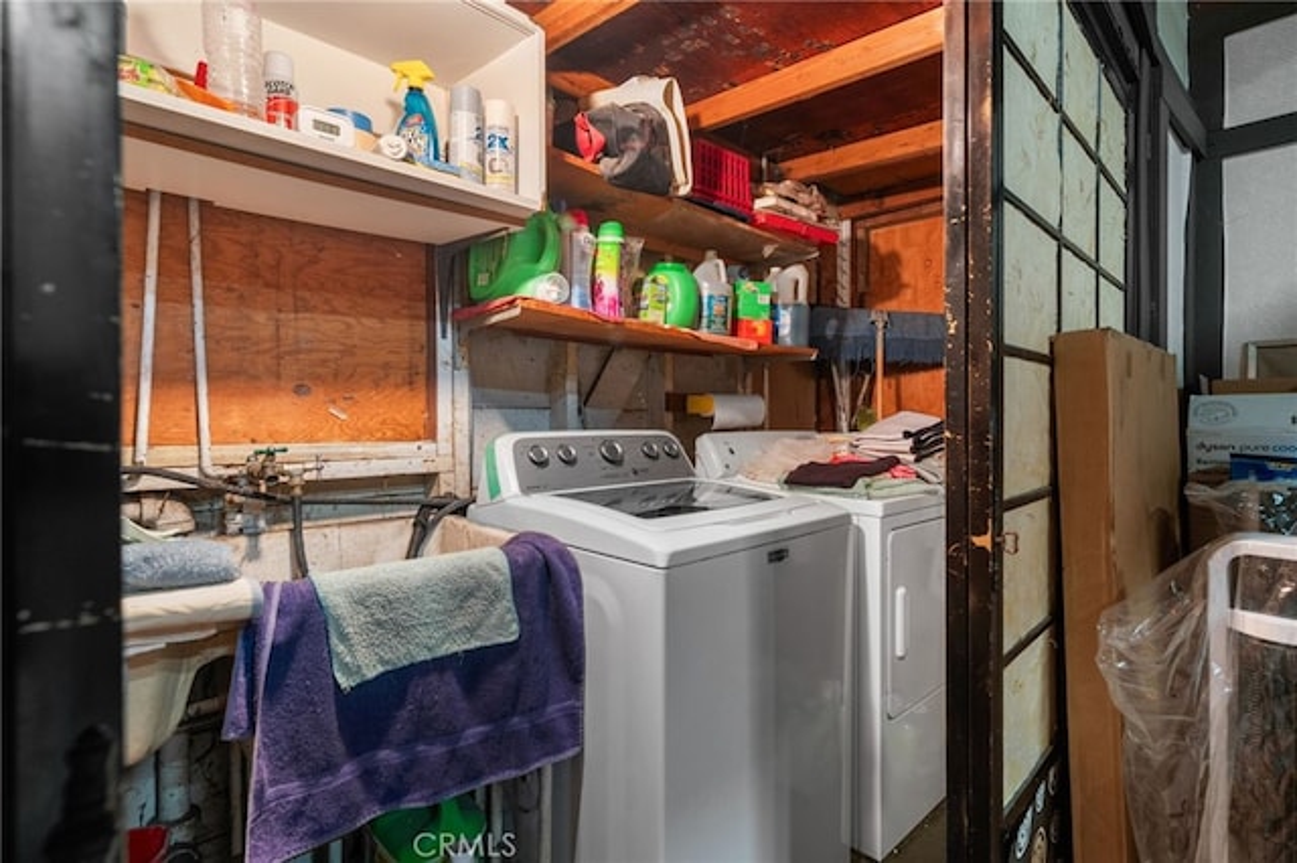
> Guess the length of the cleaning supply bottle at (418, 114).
0.25 m.
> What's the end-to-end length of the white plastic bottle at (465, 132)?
0.22 m.
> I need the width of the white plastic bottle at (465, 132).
0.07 m.
